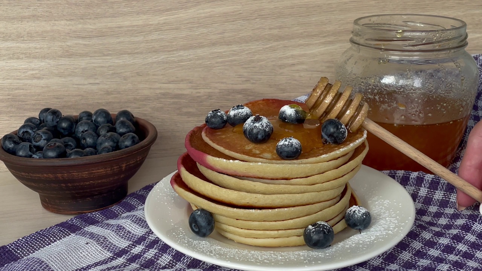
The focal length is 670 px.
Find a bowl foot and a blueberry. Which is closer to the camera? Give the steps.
Bowl foot: pixel (83, 201), depth ≈ 46.2 cm
Blueberry: pixel (318, 235), depth ≈ 36.6 cm
Compare the depths: 36.6 < 46.2
Closer to the camera: blueberry
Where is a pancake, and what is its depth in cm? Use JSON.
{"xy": [245, 211], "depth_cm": 37.4}
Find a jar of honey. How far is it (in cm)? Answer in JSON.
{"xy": [412, 83], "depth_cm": 47.4}
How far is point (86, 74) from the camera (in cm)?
53.6
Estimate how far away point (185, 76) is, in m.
0.56
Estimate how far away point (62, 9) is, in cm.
51.4
